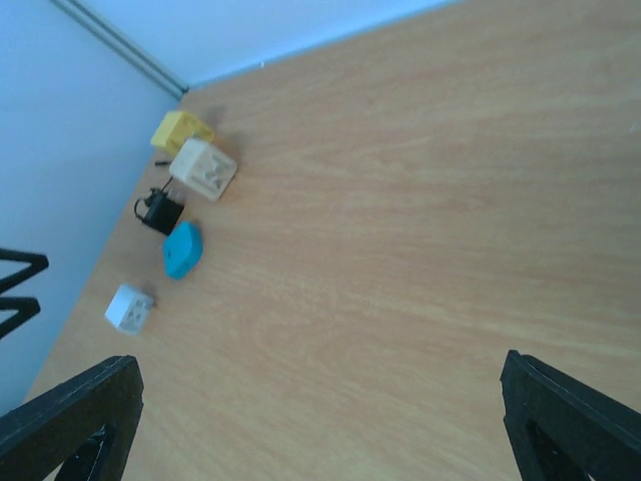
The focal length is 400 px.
Operator: What translation vector, in cm, points from the camera to the white plug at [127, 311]? Axes: x right, y down, z forward.
Robot: (-23.1, 9.0, 47.7)
Operator: Taking the camera as the origin, where is the beige cube adapter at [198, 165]? Express it as x, y, z in cm along x right, y down, z forward.
Robot: (-14.3, -8.6, 47.2)
